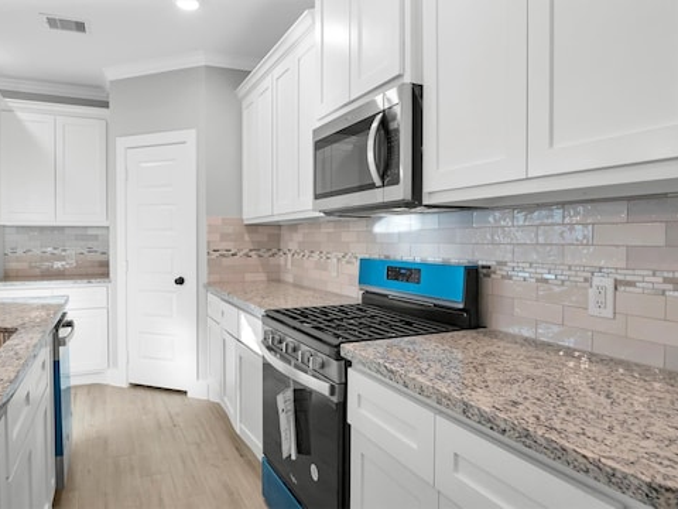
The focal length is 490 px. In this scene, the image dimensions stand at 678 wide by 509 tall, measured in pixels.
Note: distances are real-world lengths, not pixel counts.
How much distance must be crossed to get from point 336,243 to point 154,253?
1665 mm

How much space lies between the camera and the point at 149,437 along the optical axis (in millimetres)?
2928

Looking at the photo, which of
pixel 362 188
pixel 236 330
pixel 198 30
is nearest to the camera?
pixel 362 188

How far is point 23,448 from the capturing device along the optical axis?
1.40 metres

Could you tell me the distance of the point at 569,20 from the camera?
1111 millimetres

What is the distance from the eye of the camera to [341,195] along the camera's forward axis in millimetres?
2031

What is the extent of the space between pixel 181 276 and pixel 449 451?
2.99m

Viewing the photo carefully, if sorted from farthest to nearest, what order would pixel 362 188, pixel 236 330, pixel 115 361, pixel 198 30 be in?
pixel 115 361, pixel 198 30, pixel 236 330, pixel 362 188

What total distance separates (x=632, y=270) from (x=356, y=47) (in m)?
1.23

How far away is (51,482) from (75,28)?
8.98 feet

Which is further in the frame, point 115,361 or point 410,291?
point 115,361

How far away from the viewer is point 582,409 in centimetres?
95

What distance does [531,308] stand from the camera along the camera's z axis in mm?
1604

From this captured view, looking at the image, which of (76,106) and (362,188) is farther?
(76,106)

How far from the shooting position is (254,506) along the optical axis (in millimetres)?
2209

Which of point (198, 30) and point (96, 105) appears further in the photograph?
point (96, 105)

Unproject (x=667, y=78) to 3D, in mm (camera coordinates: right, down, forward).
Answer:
(613, -329, 942)

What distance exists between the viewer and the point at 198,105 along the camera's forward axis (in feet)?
12.0

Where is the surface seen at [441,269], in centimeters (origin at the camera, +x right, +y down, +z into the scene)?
(38, 6, 185)

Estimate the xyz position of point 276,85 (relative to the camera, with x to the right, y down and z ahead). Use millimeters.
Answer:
(-378, -1011, 2920)

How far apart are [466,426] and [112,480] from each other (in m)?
2.11

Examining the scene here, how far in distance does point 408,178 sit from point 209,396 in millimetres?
2634

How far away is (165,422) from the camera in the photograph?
3179mm
